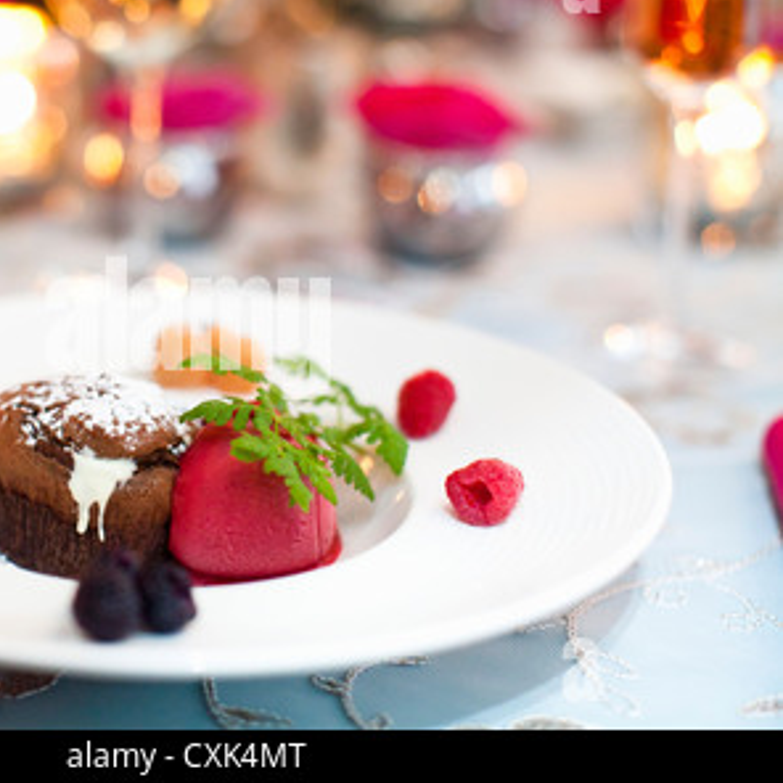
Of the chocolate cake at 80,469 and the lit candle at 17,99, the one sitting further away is the lit candle.
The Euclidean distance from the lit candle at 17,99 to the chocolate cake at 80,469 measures 47 cm.
